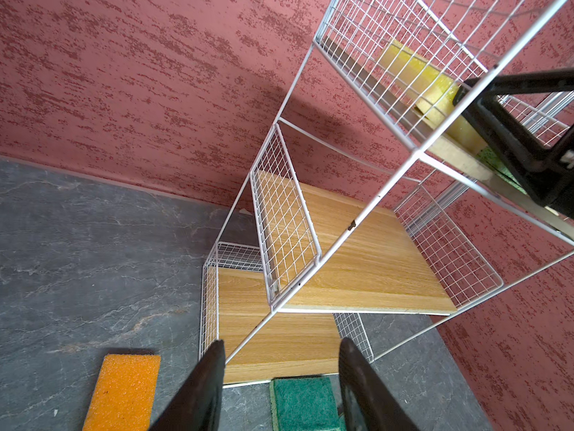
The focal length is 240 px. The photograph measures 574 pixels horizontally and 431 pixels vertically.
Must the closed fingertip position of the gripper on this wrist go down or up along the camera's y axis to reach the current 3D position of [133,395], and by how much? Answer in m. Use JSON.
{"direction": "down", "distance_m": 0.160}

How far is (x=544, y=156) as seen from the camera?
0.509ft

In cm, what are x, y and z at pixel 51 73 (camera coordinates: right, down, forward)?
(-37.4, -21.0, 37.4)

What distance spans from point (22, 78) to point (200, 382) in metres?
0.552

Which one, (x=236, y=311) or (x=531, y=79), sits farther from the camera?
(x=236, y=311)

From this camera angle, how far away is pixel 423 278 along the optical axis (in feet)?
1.208

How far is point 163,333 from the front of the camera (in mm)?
376

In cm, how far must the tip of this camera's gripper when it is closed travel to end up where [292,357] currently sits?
40.2

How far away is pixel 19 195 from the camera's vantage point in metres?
0.395

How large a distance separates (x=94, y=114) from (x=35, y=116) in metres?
0.092

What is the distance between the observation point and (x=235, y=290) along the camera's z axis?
0.473m

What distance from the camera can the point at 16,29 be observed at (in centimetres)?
33.2

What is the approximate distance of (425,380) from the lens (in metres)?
0.596

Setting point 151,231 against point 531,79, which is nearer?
point 531,79

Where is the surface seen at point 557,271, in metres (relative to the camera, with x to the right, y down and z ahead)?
(0.660, 0.127, 0.607)

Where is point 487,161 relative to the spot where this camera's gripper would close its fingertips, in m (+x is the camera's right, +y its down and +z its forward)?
(0.153, -0.088, 0.091)

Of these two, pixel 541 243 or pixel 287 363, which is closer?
pixel 287 363

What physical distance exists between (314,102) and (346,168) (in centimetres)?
21.1

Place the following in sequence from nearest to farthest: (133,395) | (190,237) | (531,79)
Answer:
(531,79)
(133,395)
(190,237)

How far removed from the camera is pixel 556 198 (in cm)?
13.0

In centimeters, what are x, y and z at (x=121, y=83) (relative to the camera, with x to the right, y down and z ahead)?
(-28.2, -20.9, 40.4)

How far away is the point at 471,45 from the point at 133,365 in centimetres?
78.4

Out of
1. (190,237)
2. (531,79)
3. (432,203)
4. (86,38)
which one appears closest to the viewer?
(531,79)

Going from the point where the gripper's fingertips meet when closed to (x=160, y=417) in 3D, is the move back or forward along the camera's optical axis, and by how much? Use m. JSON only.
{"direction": "back", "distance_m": 0.033}

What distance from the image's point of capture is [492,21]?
46.9 cm

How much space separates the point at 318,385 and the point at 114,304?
1.182ft

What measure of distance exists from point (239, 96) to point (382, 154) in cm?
39.3
